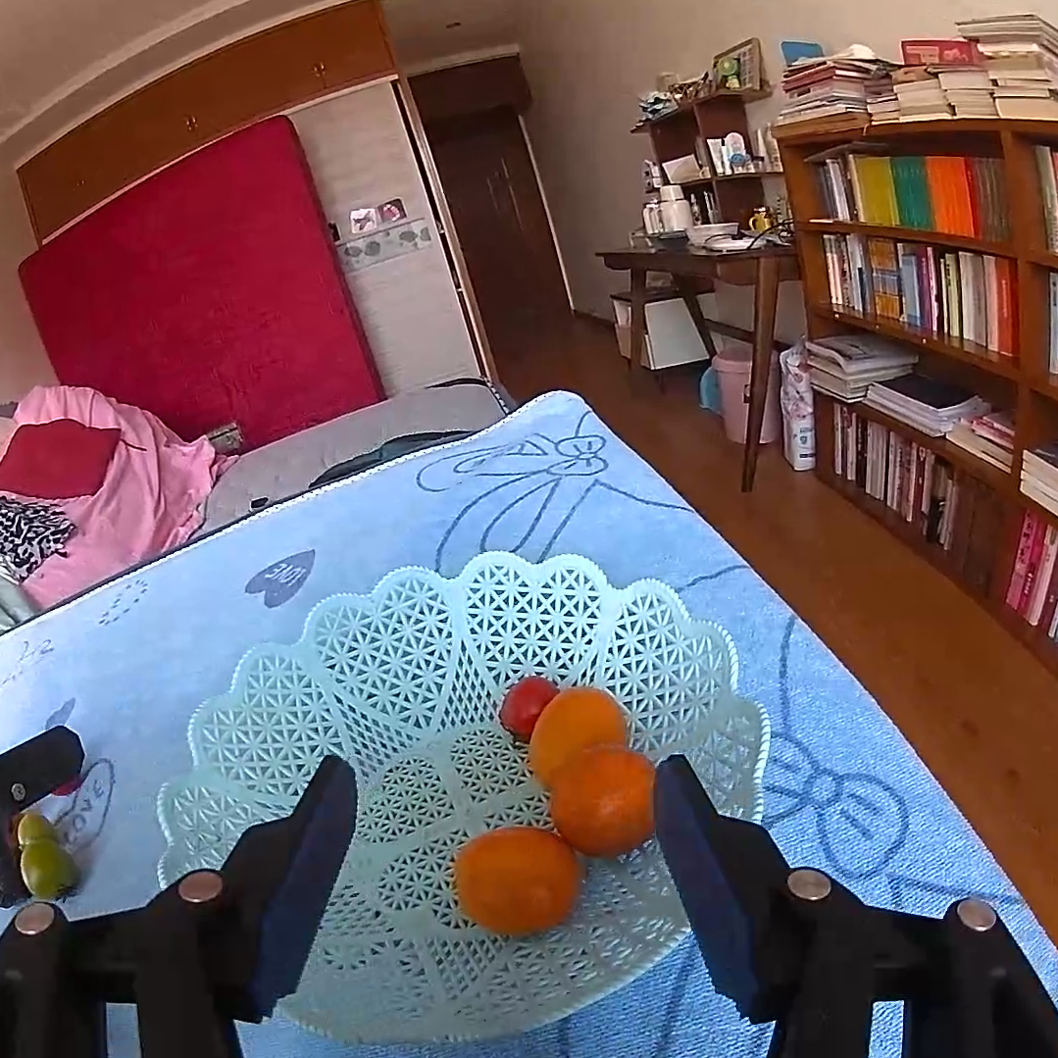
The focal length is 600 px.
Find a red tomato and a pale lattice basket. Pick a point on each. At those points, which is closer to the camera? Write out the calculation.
Red tomato: at (525, 701), depth ≈ 25.0 cm
Pale lattice basket: at (394, 679), depth ≈ 28.6 cm
Compare the depths: 25.0 < 28.6
Closer: red tomato
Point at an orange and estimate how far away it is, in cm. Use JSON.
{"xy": [519, 879], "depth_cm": 17.5}
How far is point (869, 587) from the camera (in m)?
1.286
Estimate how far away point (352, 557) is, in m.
0.434
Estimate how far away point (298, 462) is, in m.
1.925
